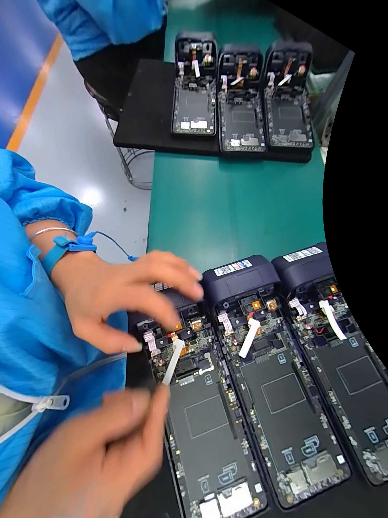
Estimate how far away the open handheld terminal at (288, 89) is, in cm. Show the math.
Opposite edges: (287, 40), (289, 148)
Physical size ≈ 18.4 cm
Size in pixels = √((289 - 287)² + (148 - 40)²) = 108 px
Focal length ≈ 170 px
Distance = focal length × physical size / size in pixels = 170 × 18.4 / 108 = 29.0 cm
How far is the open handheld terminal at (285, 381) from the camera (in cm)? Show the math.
Opposite edges: (231, 262), (316, 494)
Physical size ≈ 24.5 cm
Size in pixels = √((316 - 231)² + (494 - 262)²) = 247 px
Distance = focal length × physical size / size in pixels = 170 × 24.5 / 247 = 16.9 cm
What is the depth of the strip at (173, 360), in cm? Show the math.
Opposite edges: (181, 339), (163, 384)
Physical size ≈ 4.8 cm
Size in pixels = √((181 - 163)² + (384 - 339)²) = 48 px
Distance = focal length × physical size / size in pixels = 170 × 4.8 / 48 = 17.0 cm
